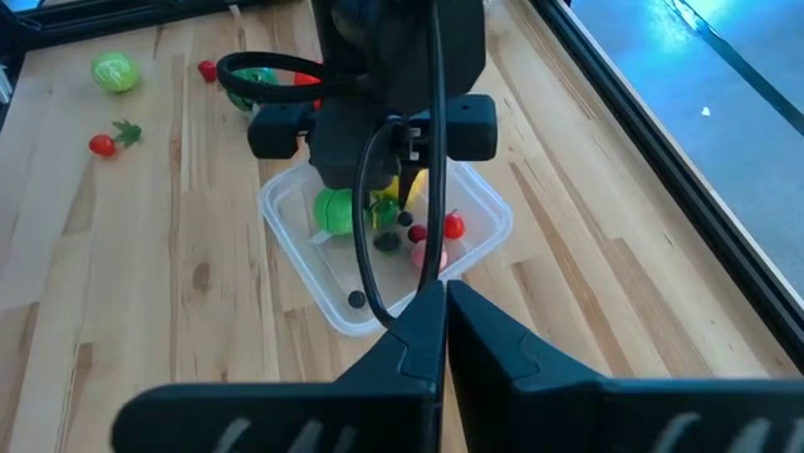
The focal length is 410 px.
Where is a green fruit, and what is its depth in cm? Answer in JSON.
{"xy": [116, 73], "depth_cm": 49.7}
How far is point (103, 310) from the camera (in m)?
0.380
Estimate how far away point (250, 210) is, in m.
0.426
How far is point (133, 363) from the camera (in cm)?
35.6
